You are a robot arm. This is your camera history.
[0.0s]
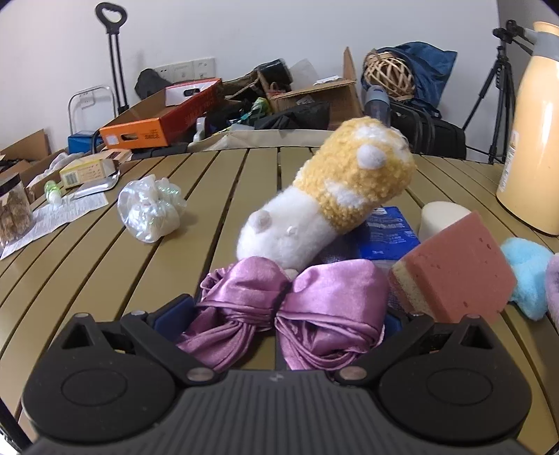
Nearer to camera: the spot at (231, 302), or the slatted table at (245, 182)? the spot at (231, 302)
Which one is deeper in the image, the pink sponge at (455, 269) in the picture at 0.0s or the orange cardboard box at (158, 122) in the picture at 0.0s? the orange cardboard box
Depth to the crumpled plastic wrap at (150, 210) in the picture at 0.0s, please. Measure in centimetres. approx. 21.2 cm
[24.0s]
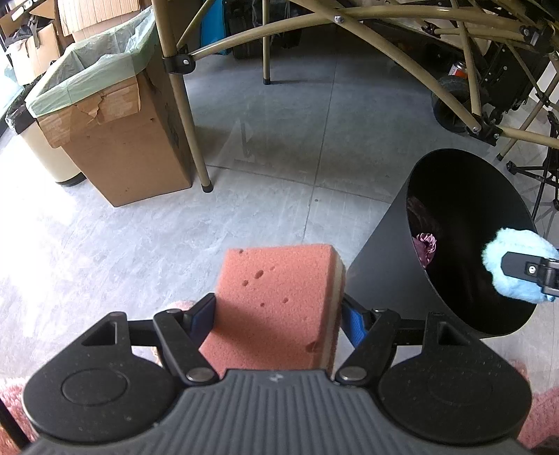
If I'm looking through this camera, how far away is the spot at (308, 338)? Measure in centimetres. approx. 10.5 cm
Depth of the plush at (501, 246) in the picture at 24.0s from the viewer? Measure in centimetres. approx. 26.7 cm
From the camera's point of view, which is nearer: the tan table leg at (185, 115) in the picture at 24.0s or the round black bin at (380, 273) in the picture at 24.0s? the round black bin
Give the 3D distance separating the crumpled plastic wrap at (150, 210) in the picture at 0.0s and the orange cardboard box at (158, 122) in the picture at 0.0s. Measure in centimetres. approx. 37.8 cm
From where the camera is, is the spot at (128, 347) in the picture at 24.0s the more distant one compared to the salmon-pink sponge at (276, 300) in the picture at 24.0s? nope
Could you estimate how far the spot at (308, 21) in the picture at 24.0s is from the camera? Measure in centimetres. approx. 19.2 cm
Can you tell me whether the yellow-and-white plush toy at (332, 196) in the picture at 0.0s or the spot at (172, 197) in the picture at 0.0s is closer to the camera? the yellow-and-white plush toy at (332, 196) in the picture at 0.0s
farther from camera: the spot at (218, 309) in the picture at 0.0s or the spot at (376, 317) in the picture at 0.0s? the spot at (218, 309) in the picture at 0.0s
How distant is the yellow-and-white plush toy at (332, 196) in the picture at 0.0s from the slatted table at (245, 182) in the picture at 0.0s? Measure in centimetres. approx. 22.0 cm
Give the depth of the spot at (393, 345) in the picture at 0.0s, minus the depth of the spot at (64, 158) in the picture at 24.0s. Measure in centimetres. -47.8 cm
